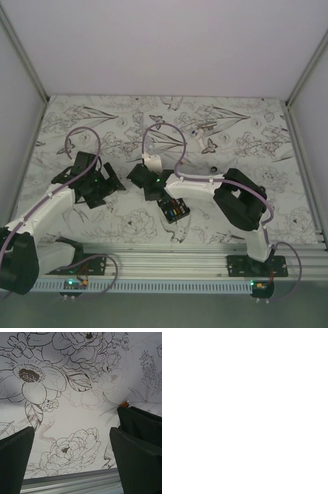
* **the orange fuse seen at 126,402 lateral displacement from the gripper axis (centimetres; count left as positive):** -11.1
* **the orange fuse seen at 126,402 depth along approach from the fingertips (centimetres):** 9.8
